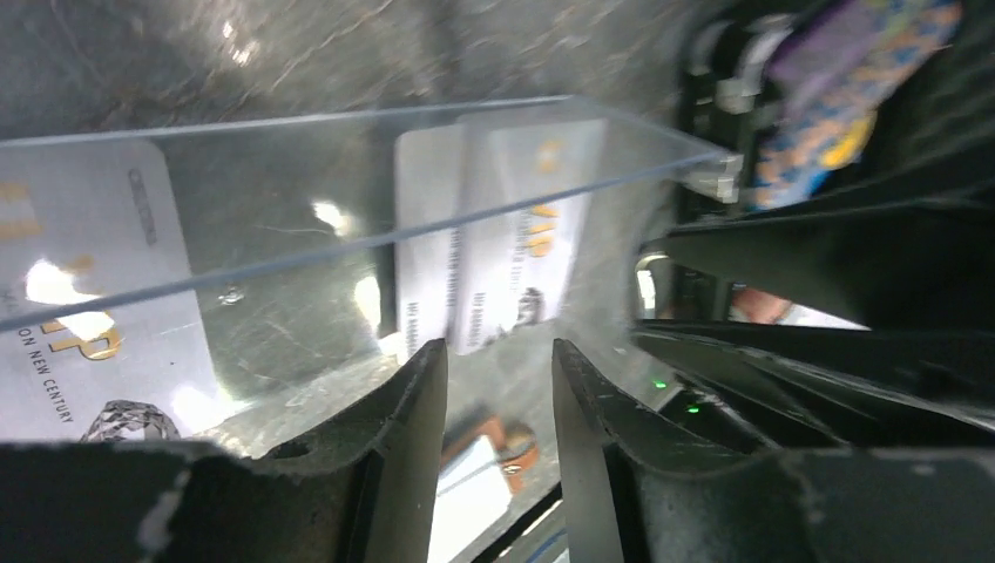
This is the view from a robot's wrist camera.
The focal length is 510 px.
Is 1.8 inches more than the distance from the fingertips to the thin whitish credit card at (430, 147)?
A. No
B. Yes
A
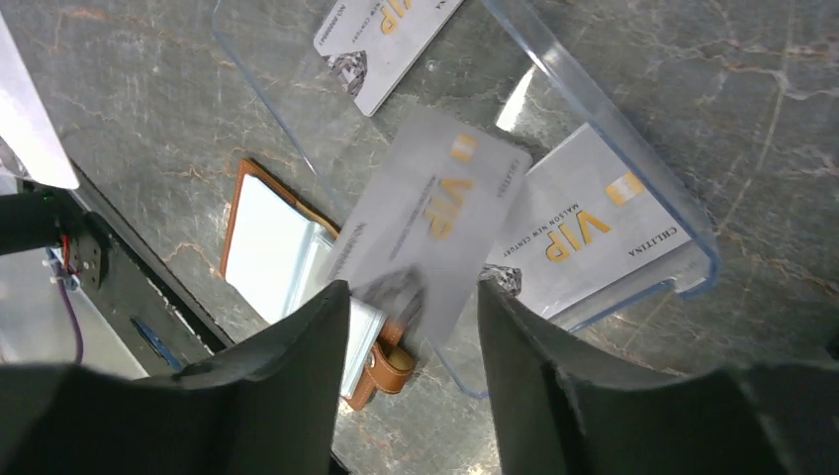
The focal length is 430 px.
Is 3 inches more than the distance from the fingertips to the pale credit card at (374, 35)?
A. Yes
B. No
B
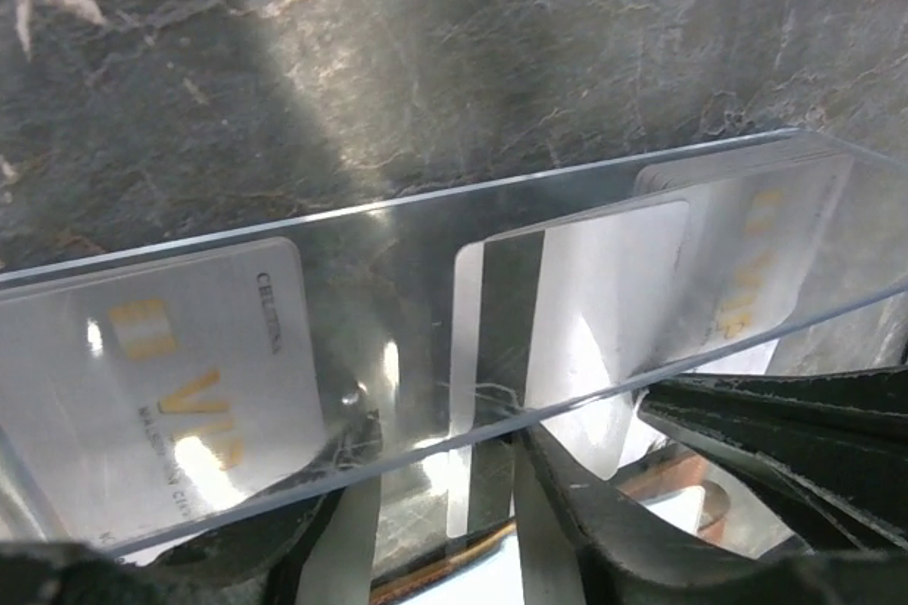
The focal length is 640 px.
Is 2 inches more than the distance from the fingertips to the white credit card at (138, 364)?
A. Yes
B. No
B
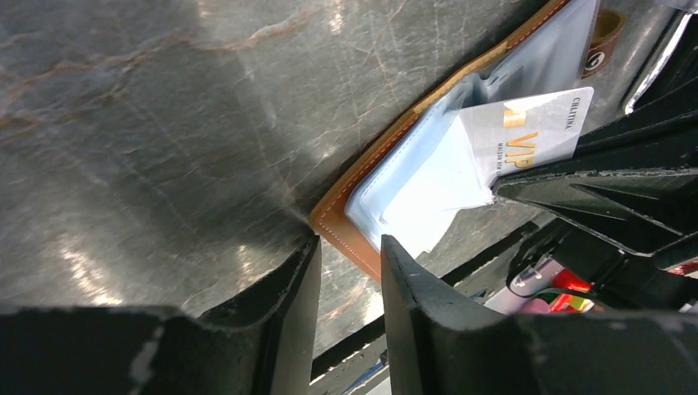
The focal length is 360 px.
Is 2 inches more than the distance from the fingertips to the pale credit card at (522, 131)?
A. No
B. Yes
A
